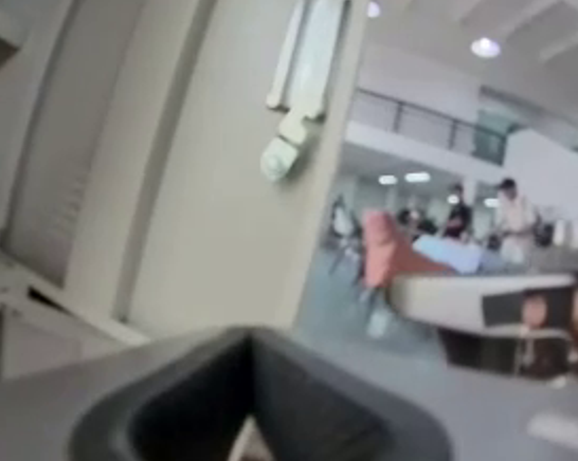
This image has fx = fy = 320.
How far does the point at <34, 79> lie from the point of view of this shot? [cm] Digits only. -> 19.3
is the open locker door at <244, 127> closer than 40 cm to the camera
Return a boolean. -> true
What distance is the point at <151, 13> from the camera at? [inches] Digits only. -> 7.0
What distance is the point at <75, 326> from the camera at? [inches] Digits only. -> 9.6
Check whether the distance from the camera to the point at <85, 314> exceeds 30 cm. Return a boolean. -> false
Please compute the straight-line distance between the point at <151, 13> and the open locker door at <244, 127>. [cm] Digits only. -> 11.4
